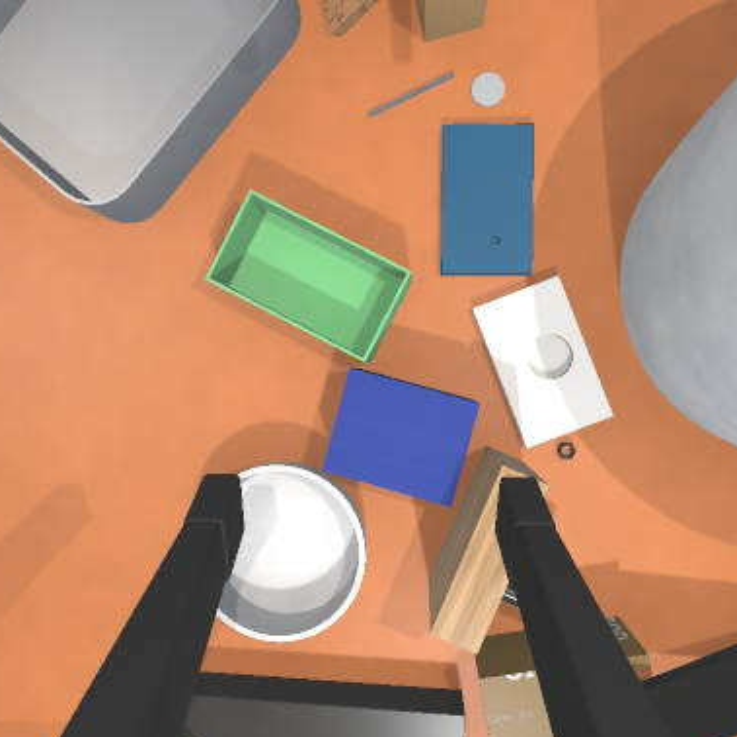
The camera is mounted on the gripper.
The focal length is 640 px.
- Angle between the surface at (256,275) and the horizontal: 0°
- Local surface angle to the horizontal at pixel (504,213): 0°
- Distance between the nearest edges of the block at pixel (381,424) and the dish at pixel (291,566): 0.7 cm
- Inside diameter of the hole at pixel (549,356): 2.8 cm
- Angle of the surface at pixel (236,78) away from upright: 0°
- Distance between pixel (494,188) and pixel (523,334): 9.0 cm
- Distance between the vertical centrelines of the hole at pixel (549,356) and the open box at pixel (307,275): 14.9 cm
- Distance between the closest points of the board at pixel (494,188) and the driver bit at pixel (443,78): 2.6 cm
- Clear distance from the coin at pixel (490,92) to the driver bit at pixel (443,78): 1.2 cm
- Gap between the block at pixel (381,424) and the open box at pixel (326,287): 0.5 cm
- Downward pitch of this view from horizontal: 85°
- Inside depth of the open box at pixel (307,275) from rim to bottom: 3.8 cm
